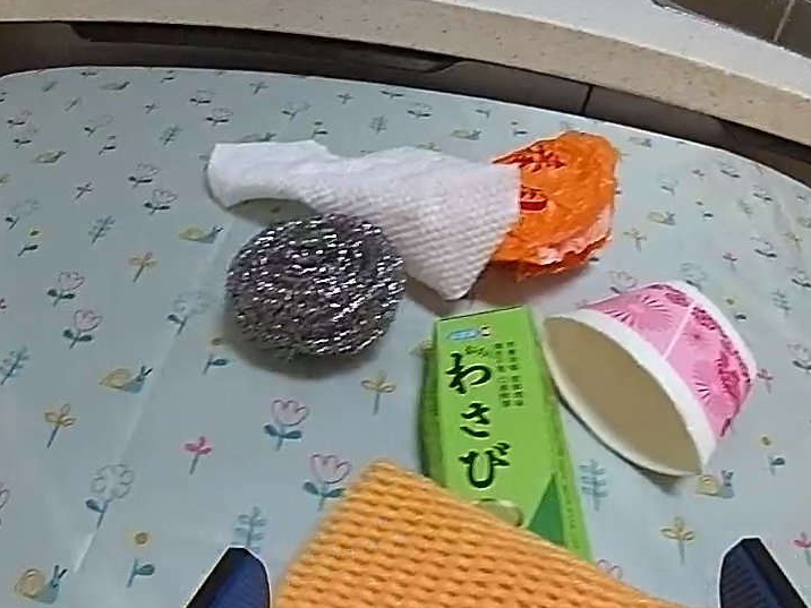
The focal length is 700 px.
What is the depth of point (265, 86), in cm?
44.0
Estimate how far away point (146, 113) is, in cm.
39.6
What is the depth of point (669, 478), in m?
0.286
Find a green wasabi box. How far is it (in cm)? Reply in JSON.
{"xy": [500, 434], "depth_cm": 25.2}
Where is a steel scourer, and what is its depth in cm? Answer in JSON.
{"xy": [316, 290], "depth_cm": 26.0}
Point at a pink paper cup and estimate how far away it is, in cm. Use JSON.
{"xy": [650, 373], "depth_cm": 26.3}
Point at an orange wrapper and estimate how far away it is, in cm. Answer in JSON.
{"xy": [561, 196], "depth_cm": 35.0}
